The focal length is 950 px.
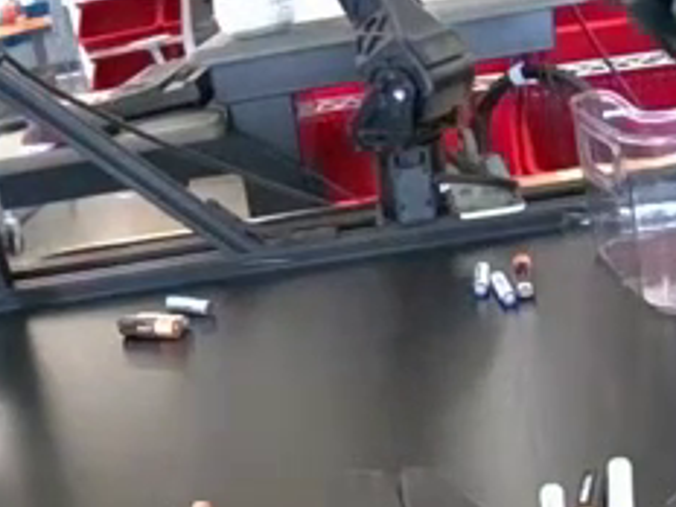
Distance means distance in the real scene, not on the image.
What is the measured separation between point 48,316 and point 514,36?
0.465 meters

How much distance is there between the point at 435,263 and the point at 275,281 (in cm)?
12.3

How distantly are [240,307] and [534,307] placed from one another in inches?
8.34

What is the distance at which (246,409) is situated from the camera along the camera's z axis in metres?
0.524

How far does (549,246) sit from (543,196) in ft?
0.268

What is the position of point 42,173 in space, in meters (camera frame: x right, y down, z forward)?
(-0.268, -0.072, 0.857)

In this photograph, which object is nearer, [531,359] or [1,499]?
[1,499]

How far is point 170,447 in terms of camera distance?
1.624 feet

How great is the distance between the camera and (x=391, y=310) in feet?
2.068

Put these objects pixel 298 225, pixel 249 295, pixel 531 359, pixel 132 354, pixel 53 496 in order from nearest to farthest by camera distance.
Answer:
pixel 53 496
pixel 531 359
pixel 132 354
pixel 249 295
pixel 298 225

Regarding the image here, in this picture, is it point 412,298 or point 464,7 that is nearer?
point 412,298

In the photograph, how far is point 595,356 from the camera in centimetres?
51.7

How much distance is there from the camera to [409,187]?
74.2cm

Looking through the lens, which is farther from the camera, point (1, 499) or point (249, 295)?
point (249, 295)

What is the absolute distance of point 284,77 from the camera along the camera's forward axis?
85.3cm

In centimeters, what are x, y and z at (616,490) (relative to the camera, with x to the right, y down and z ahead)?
(11.4, 9.8, 38.6)

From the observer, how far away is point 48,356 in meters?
0.649

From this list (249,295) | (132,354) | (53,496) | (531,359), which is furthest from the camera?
(249,295)

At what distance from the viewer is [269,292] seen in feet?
2.306

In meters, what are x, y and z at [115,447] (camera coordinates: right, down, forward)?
(-0.122, 0.106, 0.505)

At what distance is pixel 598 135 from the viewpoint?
1.800 feet

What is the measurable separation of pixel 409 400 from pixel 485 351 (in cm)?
6.9

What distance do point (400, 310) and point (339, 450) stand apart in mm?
179
